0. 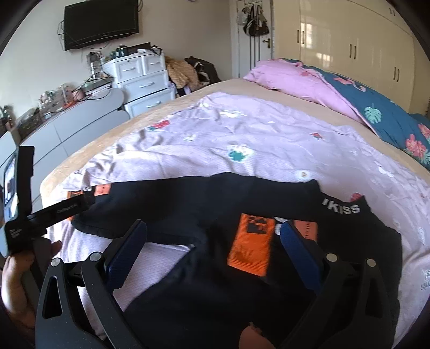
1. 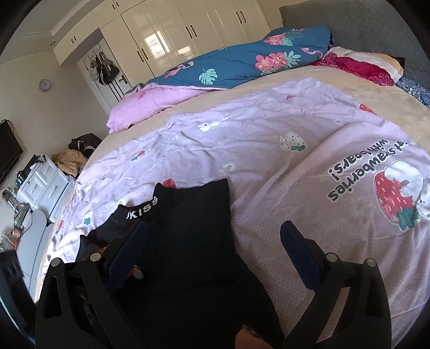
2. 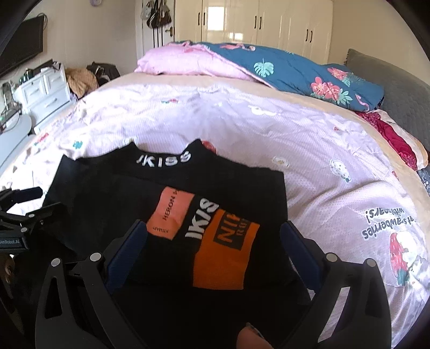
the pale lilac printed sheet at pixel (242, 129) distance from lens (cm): 36.5
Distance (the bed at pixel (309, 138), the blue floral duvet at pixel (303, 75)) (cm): 60.9
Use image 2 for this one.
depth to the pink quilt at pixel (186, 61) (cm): 86.1
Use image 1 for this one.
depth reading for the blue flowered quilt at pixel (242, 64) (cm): 74.1
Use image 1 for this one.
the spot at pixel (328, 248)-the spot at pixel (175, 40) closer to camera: spot at pixel (328, 248)
